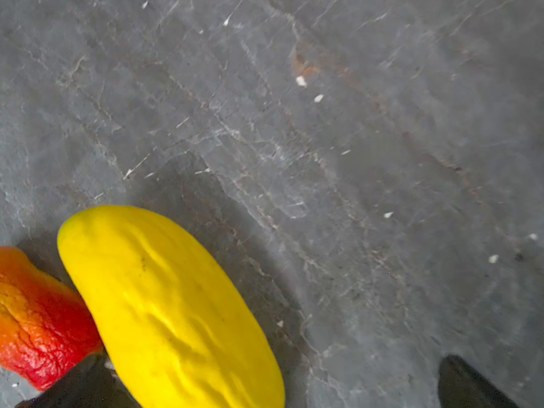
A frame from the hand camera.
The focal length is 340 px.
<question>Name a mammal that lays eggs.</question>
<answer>the echidna</answer>
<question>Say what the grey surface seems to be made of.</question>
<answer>stone, perhaps marble</answer>
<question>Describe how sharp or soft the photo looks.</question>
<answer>The photo looks slightly soft, though the main shapes and colours are clear.</answer>
<question>Checking: how far is the point at 229,65 from my camera right now?</question>
<answer>The camera is 194 millimetres from the point at 229,65.</answer>
<question>Estimate the real-world distance between the red-orange fruit at 18,319 and the point at 220,8.</question>
<answer>Somewhere around 185 millimetres.</answer>
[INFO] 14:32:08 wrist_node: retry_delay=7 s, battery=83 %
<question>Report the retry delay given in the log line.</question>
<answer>The retry delay is 7 s.</answer>
<question>Check the photo: how much farther is the point at 197,14 than the red-orange fruit at 18,319?</question>
<answer>About 36 millimetres further away.</answer>
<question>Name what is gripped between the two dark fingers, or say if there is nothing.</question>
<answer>nothing gripped</answer>
